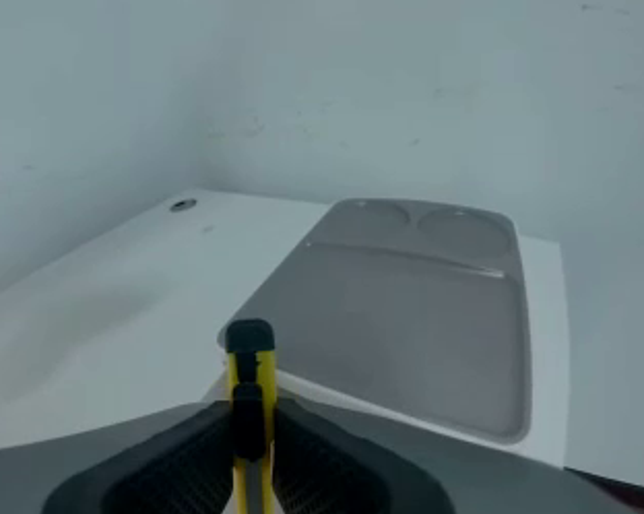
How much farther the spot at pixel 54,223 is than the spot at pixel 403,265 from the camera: 35.8 cm.
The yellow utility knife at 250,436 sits 10.0 cm from the camera.
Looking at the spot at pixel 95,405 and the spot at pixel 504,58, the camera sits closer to the spot at pixel 95,405.
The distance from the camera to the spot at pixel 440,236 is 28.8 cm.
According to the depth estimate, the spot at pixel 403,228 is 30.6 cm from the camera.
